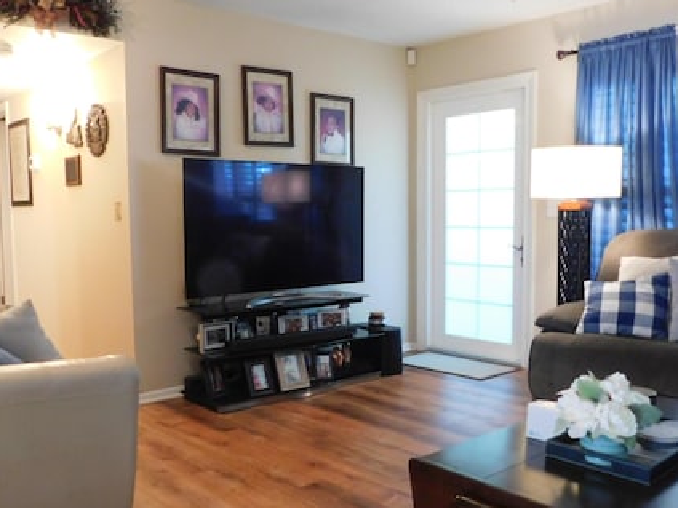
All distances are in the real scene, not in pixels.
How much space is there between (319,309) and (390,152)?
5.24 ft

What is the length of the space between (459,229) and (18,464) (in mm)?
4083

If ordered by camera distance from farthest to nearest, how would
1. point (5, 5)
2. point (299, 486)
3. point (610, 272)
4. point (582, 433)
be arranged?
point (610, 272) → point (5, 5) → point (299, 486) → point (582, 433)

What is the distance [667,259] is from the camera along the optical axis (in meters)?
3.71

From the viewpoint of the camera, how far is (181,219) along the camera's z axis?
428 cm

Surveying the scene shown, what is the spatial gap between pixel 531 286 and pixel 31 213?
3972 millimetres

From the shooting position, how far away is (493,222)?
522 cm

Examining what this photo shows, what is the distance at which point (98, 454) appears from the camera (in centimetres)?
213

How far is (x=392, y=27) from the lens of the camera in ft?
16.5

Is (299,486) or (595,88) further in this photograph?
(595,88)

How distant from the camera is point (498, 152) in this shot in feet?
16.9

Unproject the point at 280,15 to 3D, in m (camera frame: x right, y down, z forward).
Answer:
(-0.40, -1.62, 4.61)

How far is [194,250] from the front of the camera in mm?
4051

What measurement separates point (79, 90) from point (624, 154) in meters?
3.60

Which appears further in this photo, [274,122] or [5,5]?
[274,122]

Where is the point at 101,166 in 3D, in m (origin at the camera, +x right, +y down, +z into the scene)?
(-1.54, -0.56, 4.29)

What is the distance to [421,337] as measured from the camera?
5.72 m

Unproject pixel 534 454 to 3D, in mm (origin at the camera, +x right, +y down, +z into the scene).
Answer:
(562, 578, 1939)

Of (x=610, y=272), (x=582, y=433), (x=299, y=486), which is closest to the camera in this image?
(x=582, y=433)

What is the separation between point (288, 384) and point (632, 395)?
2736mm

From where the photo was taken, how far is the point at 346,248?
480 centimetres

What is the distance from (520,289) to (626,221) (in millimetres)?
947
